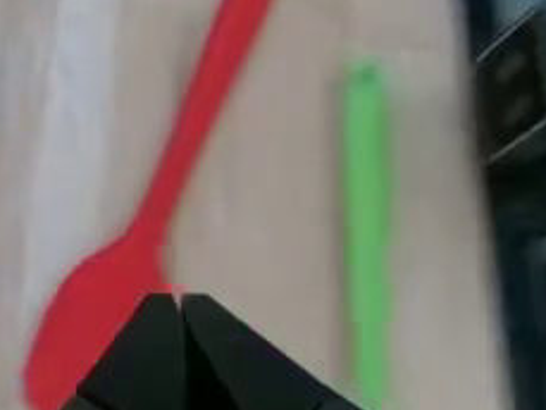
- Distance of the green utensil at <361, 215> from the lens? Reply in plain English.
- The depth is 27.2 centimeters.
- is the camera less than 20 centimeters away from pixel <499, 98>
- No
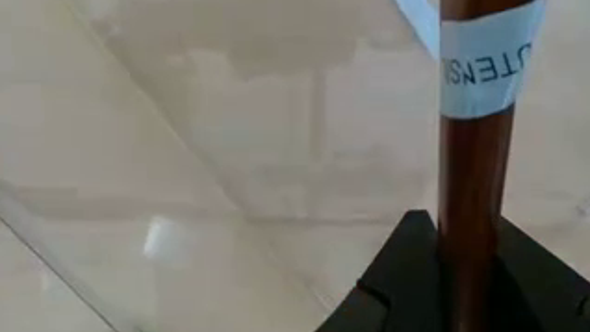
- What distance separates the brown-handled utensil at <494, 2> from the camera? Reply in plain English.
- About 6.0 centimeters.
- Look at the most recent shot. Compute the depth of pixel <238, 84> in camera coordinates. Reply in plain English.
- Roughly 19.9 centimeters.
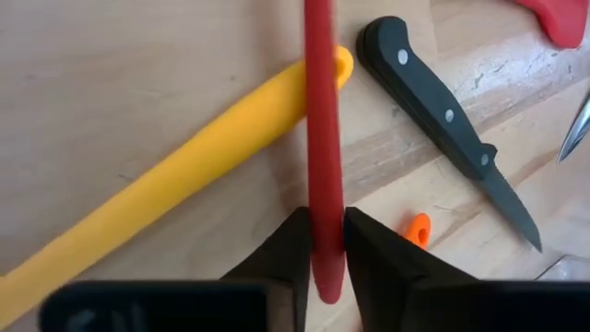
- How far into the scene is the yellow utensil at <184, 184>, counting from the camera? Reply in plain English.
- I'd estimate 8.7 centimeters.
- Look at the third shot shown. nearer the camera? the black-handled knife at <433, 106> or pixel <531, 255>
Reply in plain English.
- That would be the black-handled knife at <433, 106>.
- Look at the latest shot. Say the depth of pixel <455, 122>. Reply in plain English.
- I'd estimate 14.0 centimeters.
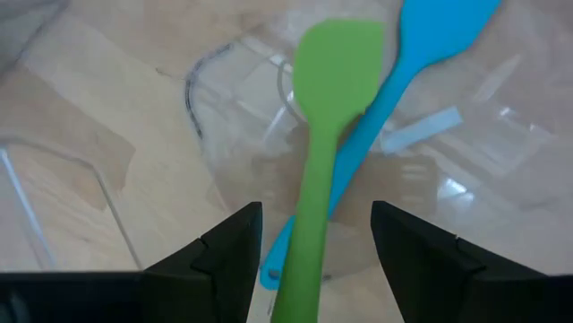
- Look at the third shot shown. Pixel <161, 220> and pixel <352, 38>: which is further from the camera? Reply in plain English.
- Pixel <352, 38>.
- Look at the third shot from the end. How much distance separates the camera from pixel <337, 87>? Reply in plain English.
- I'd estimate 20.1 centimeters.
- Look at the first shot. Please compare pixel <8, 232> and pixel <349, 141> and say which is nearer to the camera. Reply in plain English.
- Pixel <8, 232> is nearer.
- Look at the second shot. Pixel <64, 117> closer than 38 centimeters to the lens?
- Yes
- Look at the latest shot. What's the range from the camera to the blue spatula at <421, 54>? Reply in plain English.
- The blue spatula at <421, 54> sits about 14.0 centimeters away.
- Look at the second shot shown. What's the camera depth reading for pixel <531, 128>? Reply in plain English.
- 21.1 centimeters or so.
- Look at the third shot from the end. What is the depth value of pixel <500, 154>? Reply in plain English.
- About 7.0 centimeters from the camera.
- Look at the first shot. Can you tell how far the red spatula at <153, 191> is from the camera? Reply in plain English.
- Somewhere near 26.0 centimeters.
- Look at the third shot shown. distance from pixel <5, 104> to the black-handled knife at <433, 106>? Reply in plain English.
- About 14.4 centimeters.
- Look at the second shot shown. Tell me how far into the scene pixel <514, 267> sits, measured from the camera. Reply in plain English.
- Depth: 7.8 centimeters.
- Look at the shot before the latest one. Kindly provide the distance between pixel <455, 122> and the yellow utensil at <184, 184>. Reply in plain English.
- ~12.4 centimeters
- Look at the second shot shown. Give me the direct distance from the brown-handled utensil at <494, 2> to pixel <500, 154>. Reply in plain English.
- I get 1.9 centimeters.
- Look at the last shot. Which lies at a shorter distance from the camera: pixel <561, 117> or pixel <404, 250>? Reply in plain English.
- Pixel <404, 250> is closer to the camera.
